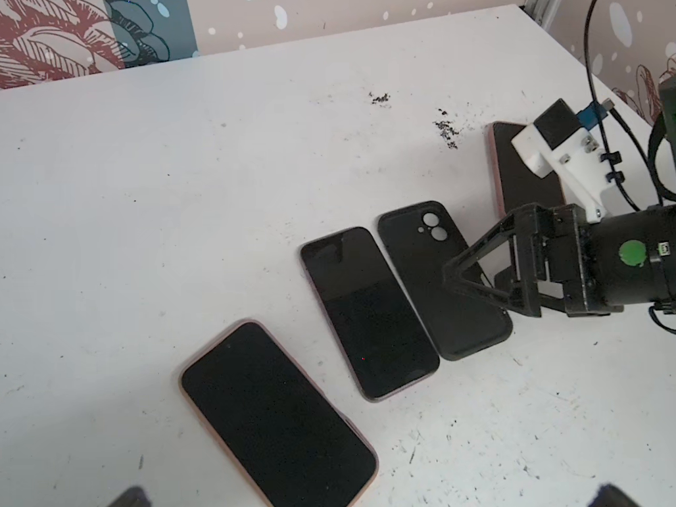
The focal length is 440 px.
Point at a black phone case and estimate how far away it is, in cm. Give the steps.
Pixel: (469, 325)
Opposite edges: (408, 206), (481, 350)
Size in the image = sqrt((481 - 408)^2 + (350 - 206)^2) = 161 px
Real size ≈ 15.2 cm
Depth = focal length * real size / size in the image = 440 * 15.2 / 161 = 41.5 cm
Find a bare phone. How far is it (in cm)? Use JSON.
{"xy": [306, 459], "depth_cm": 30.8}
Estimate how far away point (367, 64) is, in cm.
59.1
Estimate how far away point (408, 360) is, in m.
0.364
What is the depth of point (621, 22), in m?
0.660
